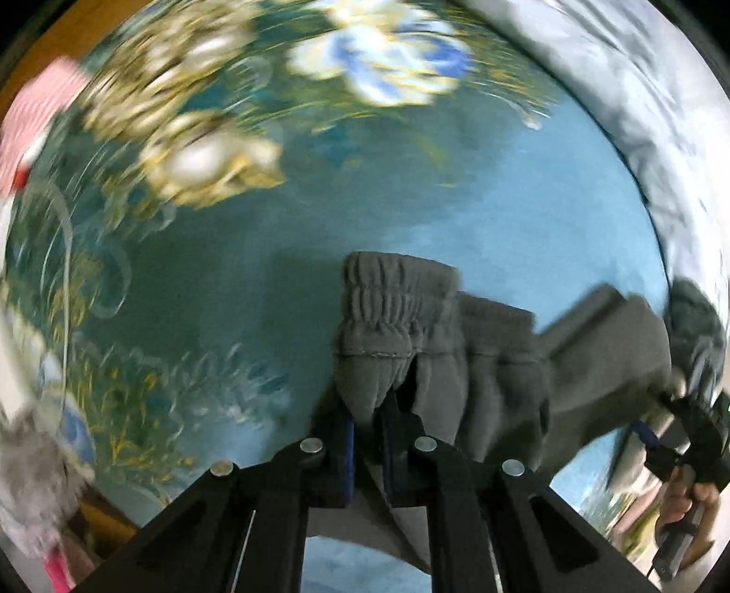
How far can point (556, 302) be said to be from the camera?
10.37 inches

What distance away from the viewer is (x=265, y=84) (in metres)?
0.212

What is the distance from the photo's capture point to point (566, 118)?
268 mm

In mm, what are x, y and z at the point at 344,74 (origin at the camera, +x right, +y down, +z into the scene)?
(-20, -226, 225)

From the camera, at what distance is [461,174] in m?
0.243

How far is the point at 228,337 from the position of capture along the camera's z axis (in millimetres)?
208

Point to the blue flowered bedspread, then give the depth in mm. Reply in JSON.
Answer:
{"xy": [252, 276], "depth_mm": 212}

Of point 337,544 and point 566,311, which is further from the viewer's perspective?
point 566,311

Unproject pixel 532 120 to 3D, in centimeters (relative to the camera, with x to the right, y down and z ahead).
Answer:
(20.5, -22.0, 25.8)

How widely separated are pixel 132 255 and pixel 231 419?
0.172 m

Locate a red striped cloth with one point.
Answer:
(37, 117)

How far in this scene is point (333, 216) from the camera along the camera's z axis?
225 mm

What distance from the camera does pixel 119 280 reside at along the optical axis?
7.36 inches

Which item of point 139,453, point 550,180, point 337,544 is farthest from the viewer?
point 550,180

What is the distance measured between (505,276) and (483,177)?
0.328ft

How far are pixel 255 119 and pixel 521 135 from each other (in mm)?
283

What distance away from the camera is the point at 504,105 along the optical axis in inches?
9.92

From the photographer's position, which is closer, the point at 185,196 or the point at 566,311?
the point at 185,196

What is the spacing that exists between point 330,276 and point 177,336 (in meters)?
0.139
